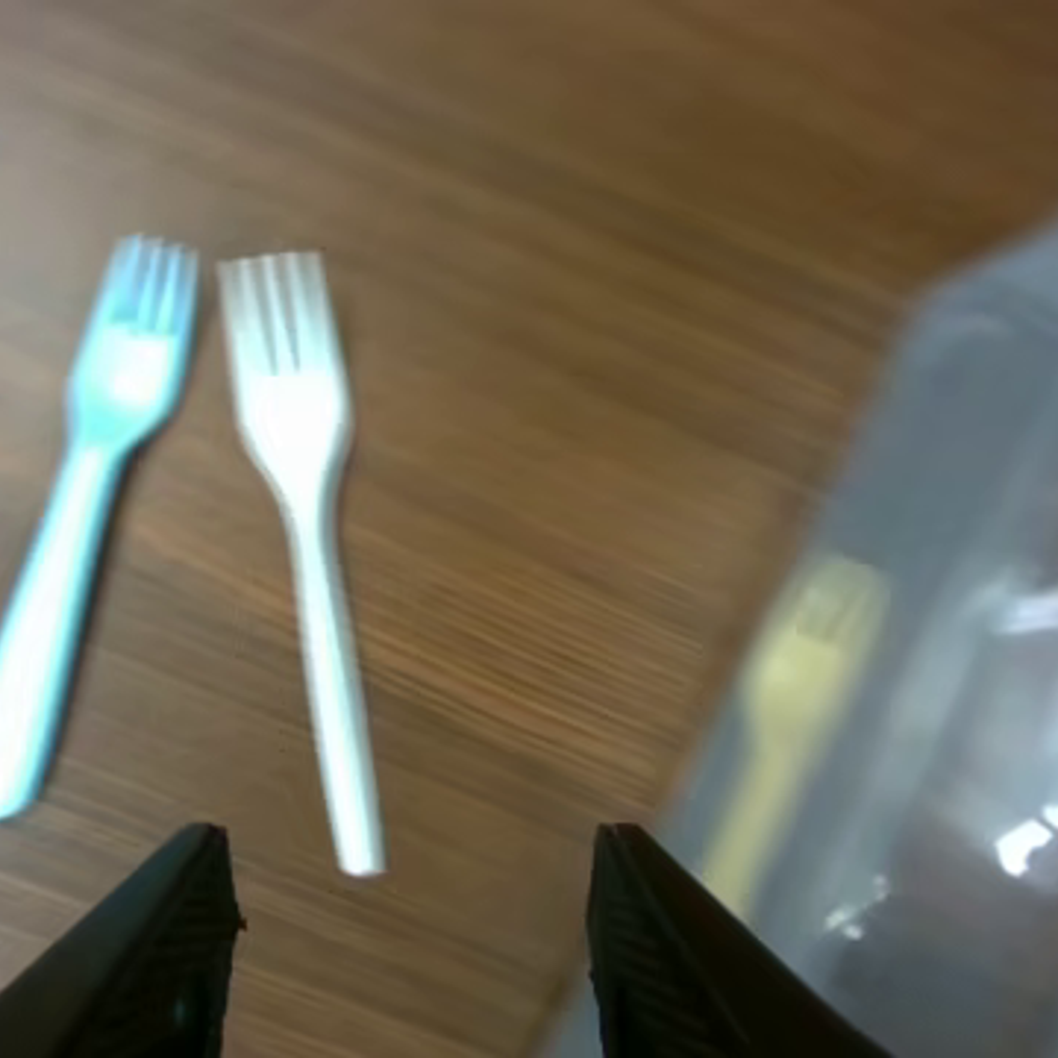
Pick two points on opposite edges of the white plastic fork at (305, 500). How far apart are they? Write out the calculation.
True span: about 17.3 cm
Opposite edges: (271, 258), (359, 875)
Apparent span = sqrt((359 - 271)^2 + (875 - 258)^2) = 623 px
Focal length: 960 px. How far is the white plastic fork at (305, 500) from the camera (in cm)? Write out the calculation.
Depth = focal length * true span / apparent span = 960 * 17.3 / 623 = 26.7 cm
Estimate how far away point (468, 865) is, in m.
0.267
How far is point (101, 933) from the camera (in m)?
0.070
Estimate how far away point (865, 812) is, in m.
0.274
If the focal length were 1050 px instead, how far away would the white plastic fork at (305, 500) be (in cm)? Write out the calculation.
Depth = focal length * true span / apparent span = 1050 * 17.3 / 623 = 29.2 cm
